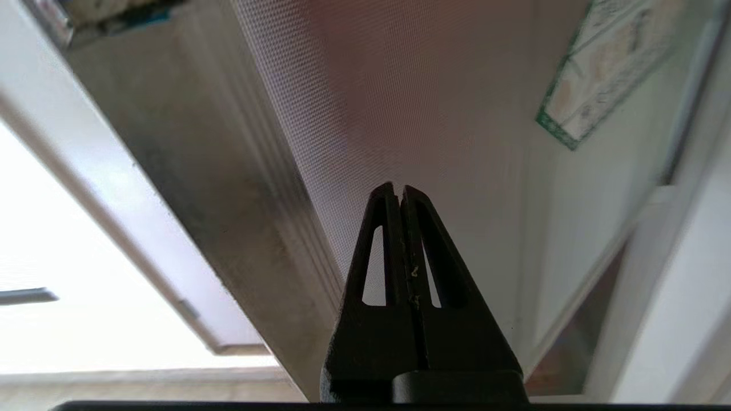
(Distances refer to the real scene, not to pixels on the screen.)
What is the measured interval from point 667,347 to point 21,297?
6.316 ft

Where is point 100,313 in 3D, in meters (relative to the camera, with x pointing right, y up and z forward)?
(-0.930, -0.362, 1.299)

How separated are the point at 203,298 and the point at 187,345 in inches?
11.43

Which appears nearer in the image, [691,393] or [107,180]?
[691,393]

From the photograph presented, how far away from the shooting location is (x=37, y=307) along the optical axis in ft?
4.326

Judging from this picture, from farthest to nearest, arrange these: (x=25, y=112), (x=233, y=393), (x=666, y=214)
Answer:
(x=233, y=393), (x=25, y=112), (x=666, y=214)

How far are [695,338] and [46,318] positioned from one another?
6.107ft

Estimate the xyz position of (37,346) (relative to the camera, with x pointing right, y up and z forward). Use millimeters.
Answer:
(-1327, -553, 1504)

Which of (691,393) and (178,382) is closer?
(691,393)

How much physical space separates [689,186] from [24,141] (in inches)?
52.67

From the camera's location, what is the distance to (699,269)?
0.568 meters

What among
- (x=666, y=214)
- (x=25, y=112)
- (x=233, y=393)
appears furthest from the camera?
(x=233, y=393)

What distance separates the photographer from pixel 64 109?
0.828 m

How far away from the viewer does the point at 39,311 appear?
1326 millimetres

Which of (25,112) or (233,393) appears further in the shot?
(233,393)

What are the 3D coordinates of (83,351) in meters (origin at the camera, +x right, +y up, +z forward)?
(-1.142, -0.574, 1.500)

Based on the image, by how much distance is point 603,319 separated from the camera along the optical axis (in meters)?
0.801

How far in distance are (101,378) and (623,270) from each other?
1976 millimetres

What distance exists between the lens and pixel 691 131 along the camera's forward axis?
0.493 m

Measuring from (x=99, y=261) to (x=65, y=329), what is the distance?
0.520 m

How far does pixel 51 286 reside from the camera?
121.6 centimetres

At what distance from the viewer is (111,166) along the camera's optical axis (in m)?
0.918

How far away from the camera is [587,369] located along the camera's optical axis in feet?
3.063
